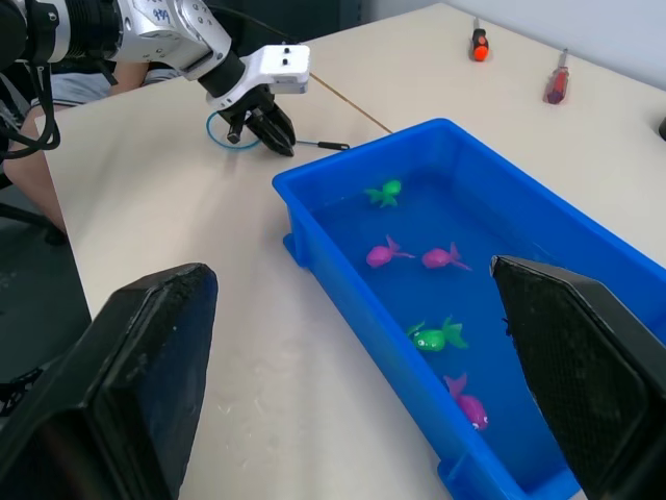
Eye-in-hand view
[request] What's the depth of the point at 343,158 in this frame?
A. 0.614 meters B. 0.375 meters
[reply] B.
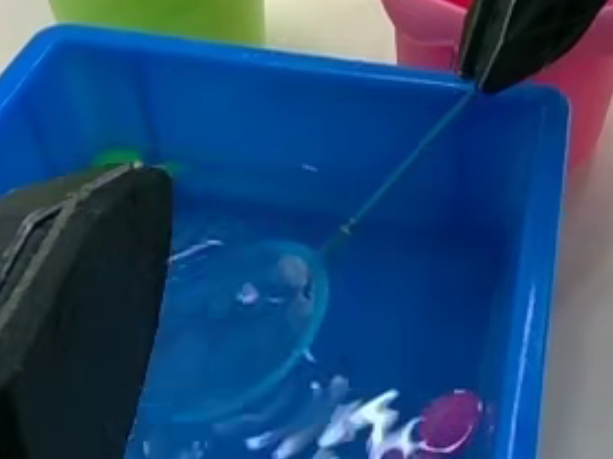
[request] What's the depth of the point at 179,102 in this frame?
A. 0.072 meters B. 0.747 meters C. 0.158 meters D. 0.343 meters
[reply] D.
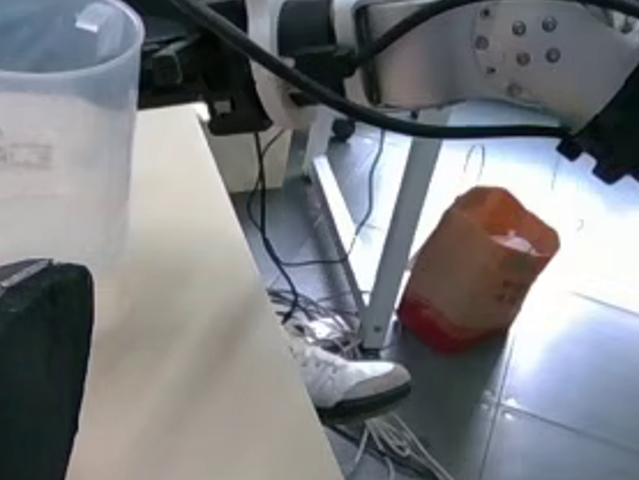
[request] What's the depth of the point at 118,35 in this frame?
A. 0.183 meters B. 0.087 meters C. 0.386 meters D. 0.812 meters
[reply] C.
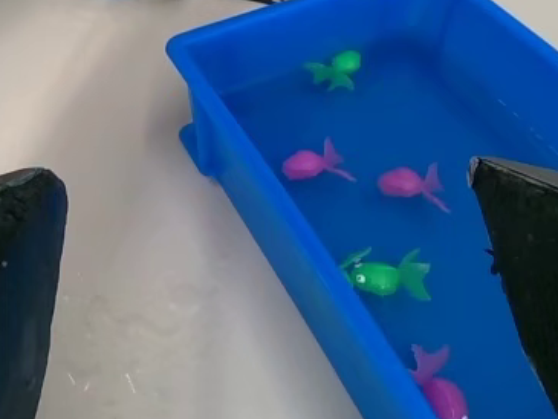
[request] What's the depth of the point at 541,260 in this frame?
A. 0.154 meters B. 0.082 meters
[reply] B.
